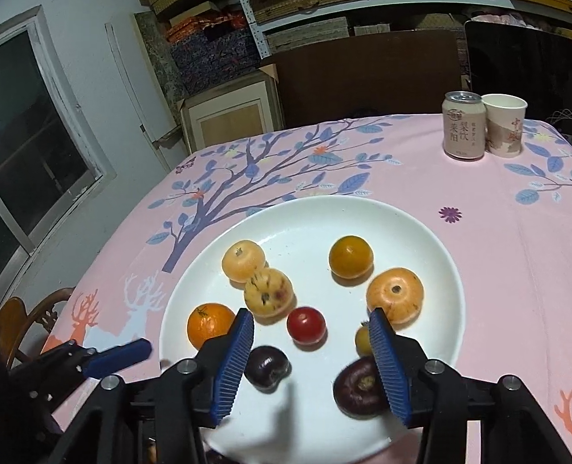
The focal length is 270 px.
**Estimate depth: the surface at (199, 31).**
Maybe 121.8cm.

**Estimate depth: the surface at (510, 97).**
Maybe 27.1cm.

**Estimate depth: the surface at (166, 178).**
Maybe 62.0cm.

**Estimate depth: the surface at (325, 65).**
Maybe 106.4cm.

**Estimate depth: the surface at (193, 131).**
Maybe 147.7cm.

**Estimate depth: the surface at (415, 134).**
Maybe 40.6cm.

